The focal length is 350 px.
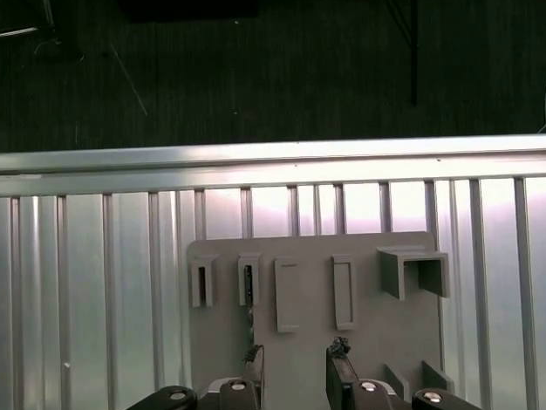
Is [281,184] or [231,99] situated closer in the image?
[281,184]

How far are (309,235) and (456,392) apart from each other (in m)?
0.186

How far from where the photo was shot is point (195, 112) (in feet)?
3.635

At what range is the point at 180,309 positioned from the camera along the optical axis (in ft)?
0.953

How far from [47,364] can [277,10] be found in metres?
1.167

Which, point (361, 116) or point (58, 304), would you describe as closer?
point (58, 304)

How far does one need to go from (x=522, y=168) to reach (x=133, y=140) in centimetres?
104.9

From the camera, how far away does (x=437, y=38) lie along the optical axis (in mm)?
1153

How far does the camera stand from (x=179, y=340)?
289mm

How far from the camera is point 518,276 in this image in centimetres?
29.9

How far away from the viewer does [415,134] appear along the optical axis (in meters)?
1.125

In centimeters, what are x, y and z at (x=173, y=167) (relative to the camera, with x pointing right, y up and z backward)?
(-8.6, 3.2, -29.7)

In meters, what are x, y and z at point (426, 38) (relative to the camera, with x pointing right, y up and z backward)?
(0.512, 0.553, -1.151)

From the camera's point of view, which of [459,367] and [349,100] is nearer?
[459,367]

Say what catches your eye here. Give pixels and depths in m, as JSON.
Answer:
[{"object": "grey holder", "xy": [367, 337], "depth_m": 0.286}]

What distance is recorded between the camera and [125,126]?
3.610 ft

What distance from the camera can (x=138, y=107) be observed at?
110.5cm

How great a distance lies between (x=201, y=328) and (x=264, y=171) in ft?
0.466
